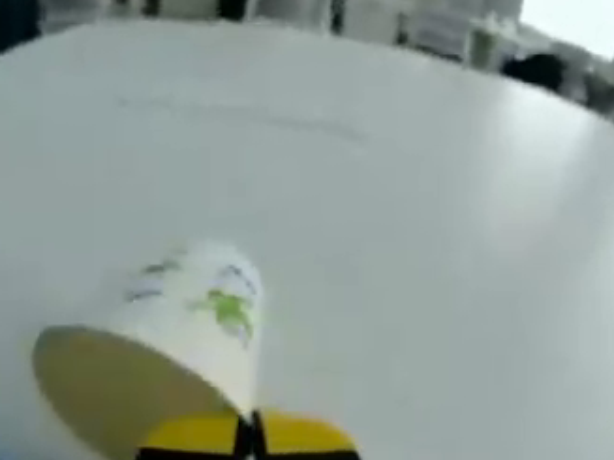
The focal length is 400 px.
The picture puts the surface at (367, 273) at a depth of 251 millimetres.
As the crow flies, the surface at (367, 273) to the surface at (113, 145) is 255 millimetres.
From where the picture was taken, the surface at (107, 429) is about 103 millimetres away.
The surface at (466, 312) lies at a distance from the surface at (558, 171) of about 355 millimetres.
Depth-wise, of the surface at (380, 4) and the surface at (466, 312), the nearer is the surface at (466, 312).
